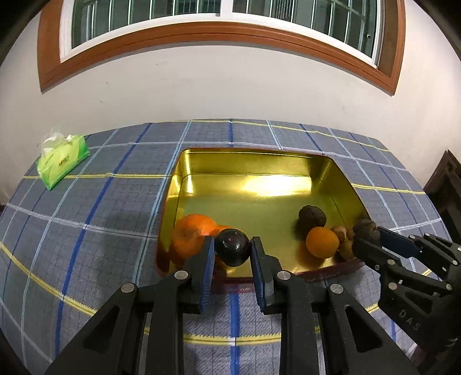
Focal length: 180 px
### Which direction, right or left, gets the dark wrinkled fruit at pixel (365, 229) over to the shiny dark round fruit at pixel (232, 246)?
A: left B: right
A

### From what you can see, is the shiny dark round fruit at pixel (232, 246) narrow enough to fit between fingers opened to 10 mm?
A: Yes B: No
B

